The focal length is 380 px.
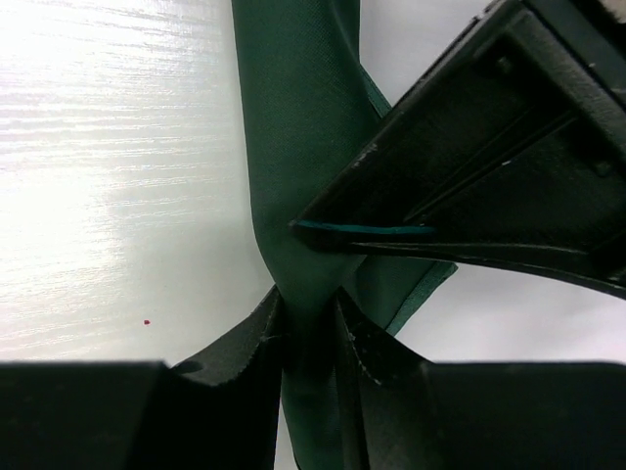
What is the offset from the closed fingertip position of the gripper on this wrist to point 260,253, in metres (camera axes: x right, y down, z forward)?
(-0.018, -0.014, 0.003)

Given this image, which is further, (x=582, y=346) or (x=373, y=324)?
(x=582, y=346)

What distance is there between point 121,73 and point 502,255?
12.7 cm

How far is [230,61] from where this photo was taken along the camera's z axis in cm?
13.2

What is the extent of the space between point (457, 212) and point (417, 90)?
0.04 metres

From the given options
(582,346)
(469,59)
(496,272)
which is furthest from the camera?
(582,346)

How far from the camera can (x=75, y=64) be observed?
0.12 meters

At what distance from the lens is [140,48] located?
4.78 inches

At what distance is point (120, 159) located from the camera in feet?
0.41

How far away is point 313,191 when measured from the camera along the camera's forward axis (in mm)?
132

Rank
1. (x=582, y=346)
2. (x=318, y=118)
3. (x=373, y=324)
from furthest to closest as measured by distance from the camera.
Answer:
(x=582, y=346), (x=318, y=118), (x=373, y=324)

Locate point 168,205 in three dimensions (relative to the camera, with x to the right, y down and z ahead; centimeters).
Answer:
(-5.1, -1.1, 13.5)

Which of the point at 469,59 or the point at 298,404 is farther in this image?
the point at 298,404

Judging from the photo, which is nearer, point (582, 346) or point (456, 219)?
point (456, 219)

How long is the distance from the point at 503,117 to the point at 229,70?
0.09 m

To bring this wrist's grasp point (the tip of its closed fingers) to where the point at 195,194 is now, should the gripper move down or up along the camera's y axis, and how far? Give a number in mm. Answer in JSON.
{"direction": "up", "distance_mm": 36}

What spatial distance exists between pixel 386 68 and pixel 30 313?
0.518 ft

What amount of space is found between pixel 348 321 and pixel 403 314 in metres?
0.08

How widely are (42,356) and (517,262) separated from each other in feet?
0.51

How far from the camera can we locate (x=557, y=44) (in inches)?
2.68

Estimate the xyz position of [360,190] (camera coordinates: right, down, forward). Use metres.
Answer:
(0.014, -0.013, 0.109)

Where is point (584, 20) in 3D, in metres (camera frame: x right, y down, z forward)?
(0.047, -0.037, 0.065)

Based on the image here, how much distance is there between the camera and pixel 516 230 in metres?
0.10

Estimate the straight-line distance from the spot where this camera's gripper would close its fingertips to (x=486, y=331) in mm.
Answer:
119

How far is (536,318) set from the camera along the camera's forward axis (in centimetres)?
22.2

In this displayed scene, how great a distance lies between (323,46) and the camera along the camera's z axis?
125mm

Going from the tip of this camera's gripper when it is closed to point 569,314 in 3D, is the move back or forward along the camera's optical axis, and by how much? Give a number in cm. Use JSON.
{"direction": "forward", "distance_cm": 8.3}
